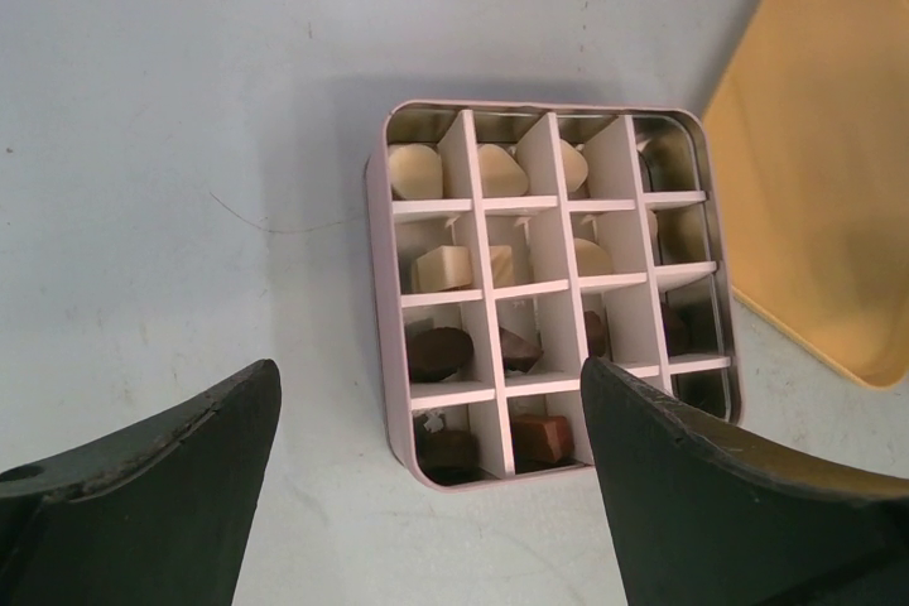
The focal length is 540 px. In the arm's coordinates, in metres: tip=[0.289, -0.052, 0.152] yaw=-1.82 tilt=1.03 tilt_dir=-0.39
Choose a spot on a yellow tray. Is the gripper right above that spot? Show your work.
Yellow tray: at (837, 116)
Where the gripper would land: (366, 371)
Gap right in the image ≈ 0.343 m
Gap up in the image ≈ 0.186 m
Image right, in the arm's axes = (cos(yaw), sin(yaw)) = (cos(-1.82), sin(-1.82)) = (-0.247, -0.969)
Image up, in the arm's axes = (-sin(yaw), cos(yaw)) = (0.969, -0.247)
Move = gap right × image right + gap up × image up = 0.343 × (-0.247, -0.969) + 0.186 × (0.969, -0.247) = (0.096, -0.378) m
Goal = tip + move = (0.289, -0.052) + (0.096, -0.378) = (0.385, -0.430) m
Length of the move = √(0.096² + (-0.378)²) = 0.390 m
Lined up (within 0.02 m)? 0.390 ≥ 0.02, so no
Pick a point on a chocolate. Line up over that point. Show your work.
Chocolate: at (439, 347)
Where the gripper would land: (366, 371)
Gap right in the image ≈ 0.034 m
Gap up in the image ≈ 0.012 m
Image right, in the arm's axes = (cos(yaw), sin(yaw)) = (cos(-1.82), sin(-1.82)) = (-0.247, -0.969)
Image up, in the arm's axes = (-sin(yaw), cos(yaw)) = (0.969, -0.247)
Move = gap right × image right + gap up × image up = 0.034 × (-0.247, -0.969) + 0.012 × (0.969, -0.247) = (0.003, -0.036) m
Goal = tip + move = (0.289, -0.052) + (0.003, -0.036) = (0.292, -0.088) m
Length of the move = √(0.003² + (-0.036)²) = 0.036 m
Lined up already (within 0.02 m)? 0.036 ≥ 0.02, so no
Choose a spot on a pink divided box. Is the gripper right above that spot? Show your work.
Pink divided box: at (640, 145)
Where the gripper would land: (366, 371)
Gap right in the image ≈ 0.152 m
Gap up in the image ≈ 0.129 m
Image right, in the arm's axes = (cos(yaw), sin(yaw)) = (cos(-1.82), sin(-1.82)) = (-0.247, -0.969)
Image up, in the arm's axes = (-sin(yaw), cos(yaw)) = (0.969, -0.247)
Move = gap right × image right + gap up × image up = 0.152 × (-0.247, -0.969) + 0.129 × (0.969, -0.247) = (0.087, -0.179) m
Goal = tip + move = (0.289, -0.052) + (0.087, -0.179) = (0.376, -0.231) m
Length of the move = √(0.087² + (-0.179)²) = 0.199 m
Lined up (within 0.02 m)? 0.199 ≥ 0.02, so no
